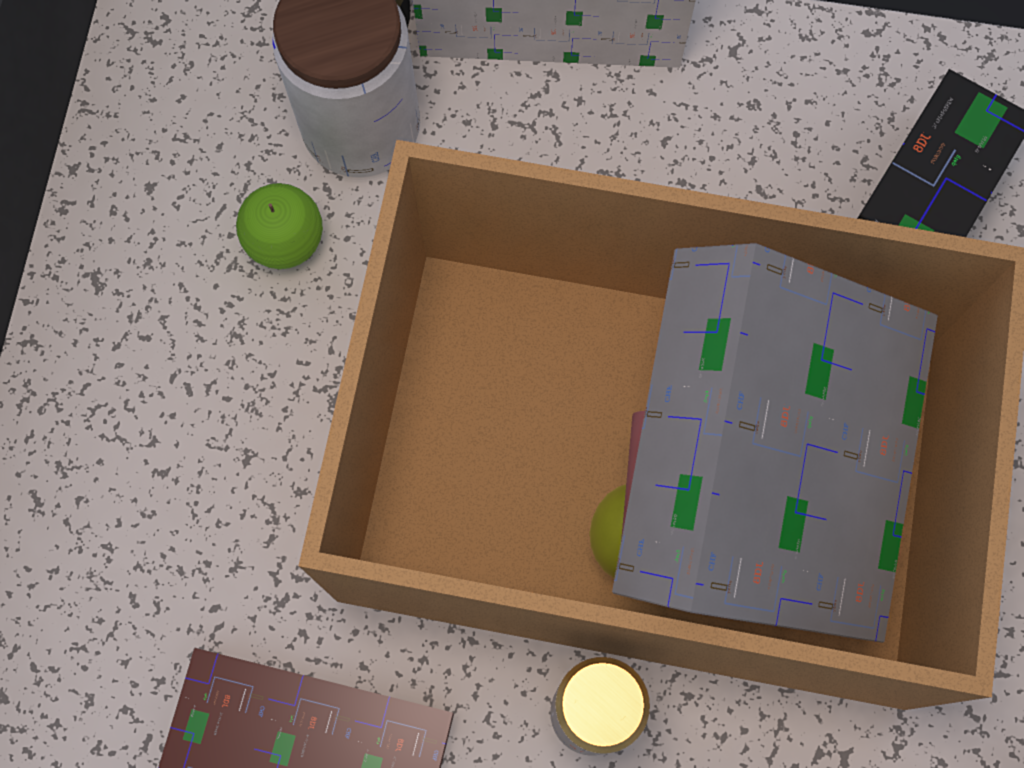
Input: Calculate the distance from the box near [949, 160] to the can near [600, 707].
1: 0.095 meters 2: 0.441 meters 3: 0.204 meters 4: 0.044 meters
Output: 2
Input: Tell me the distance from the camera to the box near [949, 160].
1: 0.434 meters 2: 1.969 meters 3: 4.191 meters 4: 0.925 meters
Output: 4
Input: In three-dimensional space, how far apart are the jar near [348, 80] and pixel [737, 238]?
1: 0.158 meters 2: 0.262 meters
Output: 2
